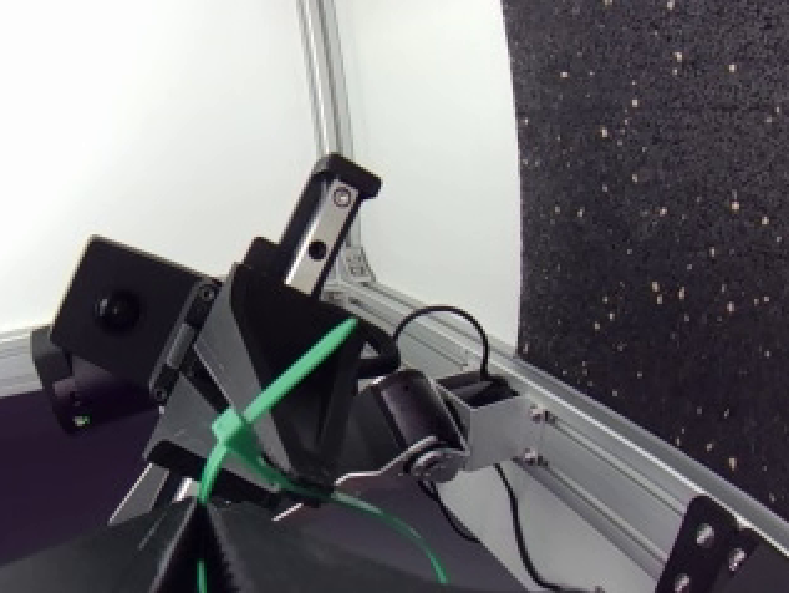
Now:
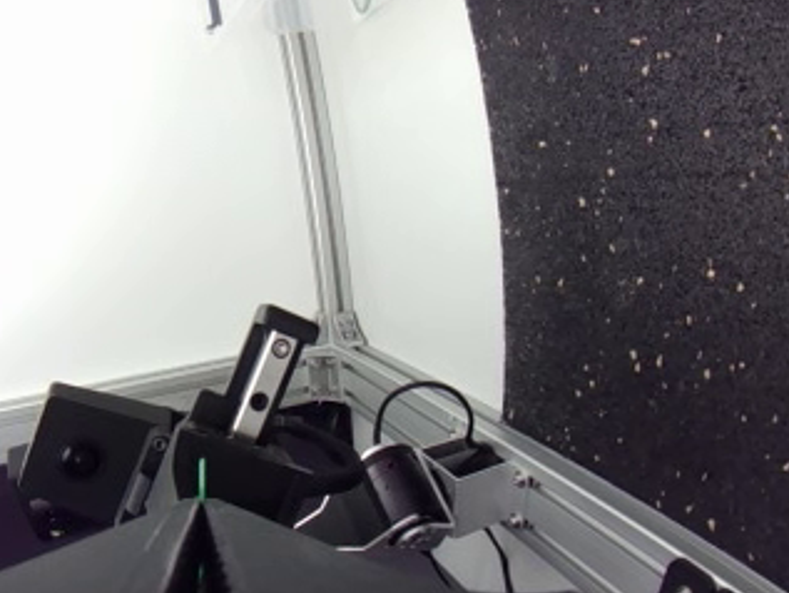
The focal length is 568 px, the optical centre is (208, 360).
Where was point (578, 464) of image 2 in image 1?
[595, 399]
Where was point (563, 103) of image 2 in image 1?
[587, 34]
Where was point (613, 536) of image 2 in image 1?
[632, 473]
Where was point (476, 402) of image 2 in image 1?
[490, 335]
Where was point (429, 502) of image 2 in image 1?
[444, 427]
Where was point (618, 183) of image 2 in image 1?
[642, 113]
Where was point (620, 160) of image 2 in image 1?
[645, 91]
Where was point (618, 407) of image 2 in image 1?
[638, 340]
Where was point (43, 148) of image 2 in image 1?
[48, 76]
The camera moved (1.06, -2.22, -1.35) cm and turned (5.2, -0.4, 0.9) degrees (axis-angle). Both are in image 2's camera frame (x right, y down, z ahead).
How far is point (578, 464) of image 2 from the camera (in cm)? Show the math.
In image 1: (595, 399)
Lens distortion: too large to triangulate
Estimated depth ≈ 35.6 cm
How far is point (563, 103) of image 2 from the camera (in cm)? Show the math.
In image 1: (587, 34)
Lens distortion: too large to triangulate
Estimated depth ≈ 29.6 cm
